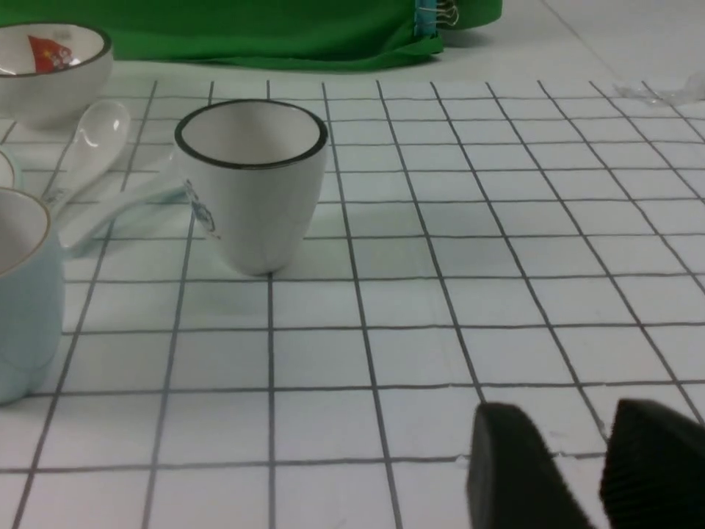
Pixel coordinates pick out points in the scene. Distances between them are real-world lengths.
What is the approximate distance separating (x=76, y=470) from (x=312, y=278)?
15.3cm

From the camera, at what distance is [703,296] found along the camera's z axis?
368mm

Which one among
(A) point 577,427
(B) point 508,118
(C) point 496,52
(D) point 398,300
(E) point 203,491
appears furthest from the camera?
(C) point 496,52

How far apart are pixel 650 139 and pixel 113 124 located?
38.9cm

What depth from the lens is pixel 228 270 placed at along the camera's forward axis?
36.2cm

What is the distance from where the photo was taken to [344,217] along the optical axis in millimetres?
409

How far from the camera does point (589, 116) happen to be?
53.5cm

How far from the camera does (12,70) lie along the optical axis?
48.7 centimetres

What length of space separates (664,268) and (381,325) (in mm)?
171

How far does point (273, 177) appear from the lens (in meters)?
0.300

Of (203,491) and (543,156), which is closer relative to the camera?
(203,491)

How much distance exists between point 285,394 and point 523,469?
21.5 cm

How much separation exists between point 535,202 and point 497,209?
28 millimetres

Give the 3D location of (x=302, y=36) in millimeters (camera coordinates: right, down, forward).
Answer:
(-44, -203, 598)

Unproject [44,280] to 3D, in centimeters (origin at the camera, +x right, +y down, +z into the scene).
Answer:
(-12.1, 0.6, 25.8)

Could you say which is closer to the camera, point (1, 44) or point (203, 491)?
point (203, 491)

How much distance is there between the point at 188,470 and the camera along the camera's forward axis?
263 mm

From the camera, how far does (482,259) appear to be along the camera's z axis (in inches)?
15.08

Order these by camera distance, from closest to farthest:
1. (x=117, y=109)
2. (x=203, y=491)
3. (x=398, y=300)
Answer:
(x=203, y=491), (x=398, y=300), (x=117, y=109)

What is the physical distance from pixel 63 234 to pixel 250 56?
285 mm

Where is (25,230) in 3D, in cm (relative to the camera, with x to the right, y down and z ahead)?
(-14.1, -1.5, 28.3)

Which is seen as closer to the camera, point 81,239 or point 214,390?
point 214,390

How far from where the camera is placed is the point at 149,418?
0.282 m
